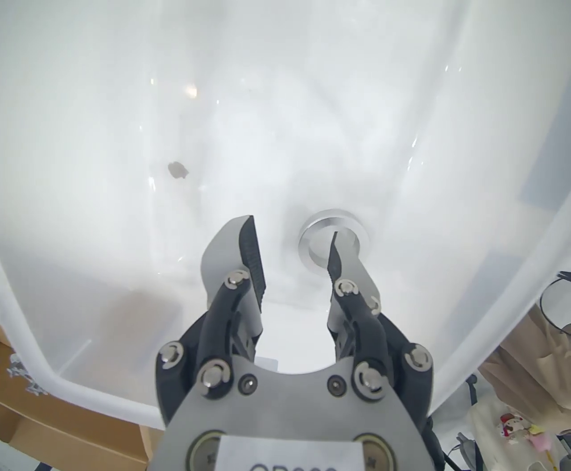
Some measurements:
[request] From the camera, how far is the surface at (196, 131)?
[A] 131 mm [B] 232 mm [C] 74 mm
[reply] [A]
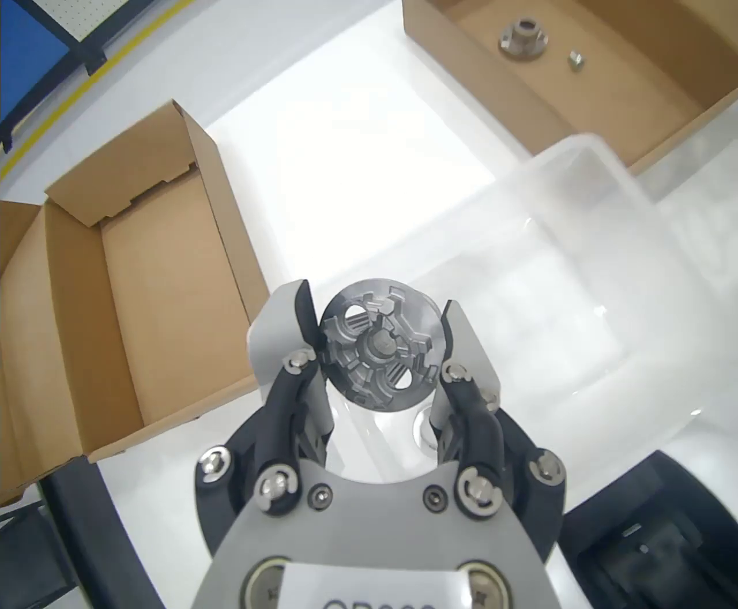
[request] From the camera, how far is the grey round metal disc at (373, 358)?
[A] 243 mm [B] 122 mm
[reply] [B]
